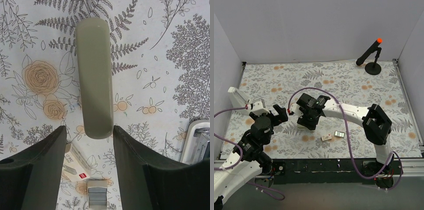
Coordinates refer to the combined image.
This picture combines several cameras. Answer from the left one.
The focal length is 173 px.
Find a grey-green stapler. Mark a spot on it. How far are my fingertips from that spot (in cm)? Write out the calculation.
Where the fingertips would meet: pixel (89, 128), depth ≈ 14.9 cm
Grey-green stapler: pixel (93, 66), depth ≈ 14.1 cm
Ahead = object depth − fingertip depth = 14.1 − 14.9 = -0.8 cm
Right of the fingertips ≈ 0.3 cm
Down from the fingertips ≈ -5.3 cm
Total distance = √(ahead² + right² + down²) = √((-0.8)² + 0.3² + (-5.3)²) = 5.4 cm
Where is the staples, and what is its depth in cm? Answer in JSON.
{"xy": [96, 194], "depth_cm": 26.2}
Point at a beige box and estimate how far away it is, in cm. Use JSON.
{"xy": [78, 164], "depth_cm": 22.5}
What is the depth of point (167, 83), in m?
0.19
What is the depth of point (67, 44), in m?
0.17
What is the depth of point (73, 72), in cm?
18.8
